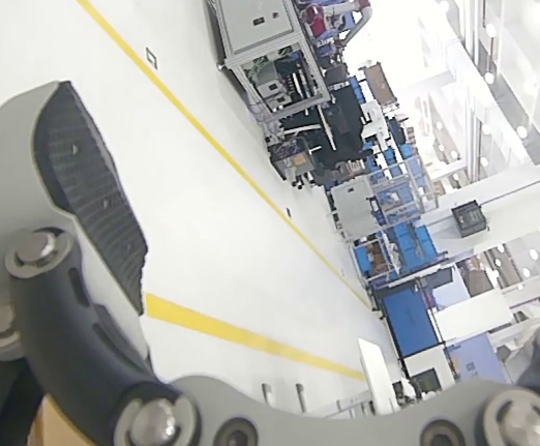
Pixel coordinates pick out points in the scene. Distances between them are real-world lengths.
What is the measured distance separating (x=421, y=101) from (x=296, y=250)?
15.915 feet

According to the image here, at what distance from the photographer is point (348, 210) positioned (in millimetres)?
7415

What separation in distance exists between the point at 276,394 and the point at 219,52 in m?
3.202

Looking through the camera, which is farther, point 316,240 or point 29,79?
point 316,240

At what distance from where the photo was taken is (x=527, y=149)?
8.852m

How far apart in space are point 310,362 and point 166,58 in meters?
2.757

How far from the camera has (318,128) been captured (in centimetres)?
552.4

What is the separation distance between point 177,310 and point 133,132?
94.4 cm

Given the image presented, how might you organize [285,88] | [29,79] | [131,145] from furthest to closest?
1. [285,88]
2. [131,145]
3. [29,79]

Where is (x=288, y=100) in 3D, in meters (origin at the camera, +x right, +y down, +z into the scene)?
(0.175, -1.300, 5.292)

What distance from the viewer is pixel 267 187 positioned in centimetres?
498.1

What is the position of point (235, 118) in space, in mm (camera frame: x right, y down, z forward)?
(-344, -987, 4765)

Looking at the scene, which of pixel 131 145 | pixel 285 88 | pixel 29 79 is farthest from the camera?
pixel 285 88

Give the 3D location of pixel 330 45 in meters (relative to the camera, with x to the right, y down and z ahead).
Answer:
(0.620, -1.880, 5.070)

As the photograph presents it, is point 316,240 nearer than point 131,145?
No

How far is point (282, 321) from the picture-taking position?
13.684 ft

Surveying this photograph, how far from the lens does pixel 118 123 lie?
2.601 meters

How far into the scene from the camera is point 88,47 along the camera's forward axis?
2.521 m

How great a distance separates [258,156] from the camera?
4.985 metres

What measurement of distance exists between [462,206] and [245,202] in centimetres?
557.0

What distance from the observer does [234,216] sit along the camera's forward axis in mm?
3867

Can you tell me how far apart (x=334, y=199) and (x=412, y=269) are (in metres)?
1.670

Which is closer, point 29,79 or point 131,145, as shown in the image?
point 29,79
